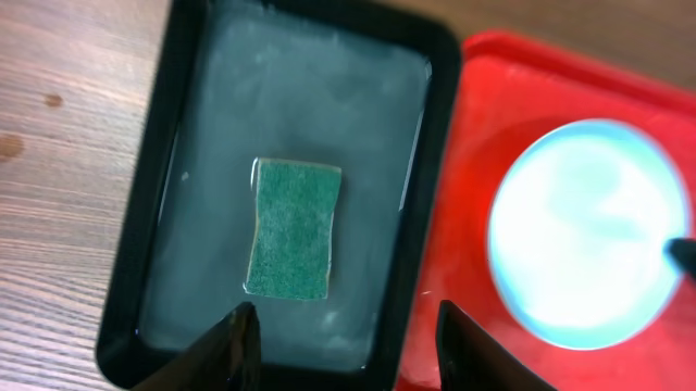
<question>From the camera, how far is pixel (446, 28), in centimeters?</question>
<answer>23.4 centimeters</answer>
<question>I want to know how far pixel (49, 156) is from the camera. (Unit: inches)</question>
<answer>9.1 inches</answer>
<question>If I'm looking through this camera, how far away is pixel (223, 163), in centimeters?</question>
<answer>24.8 centimeters</answer>
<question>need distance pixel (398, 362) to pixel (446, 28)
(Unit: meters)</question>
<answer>0.228 meters</answer>
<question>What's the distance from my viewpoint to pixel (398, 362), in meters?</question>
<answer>0.242 meters</answer>
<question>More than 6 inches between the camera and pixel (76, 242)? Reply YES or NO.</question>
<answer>YES</answer>
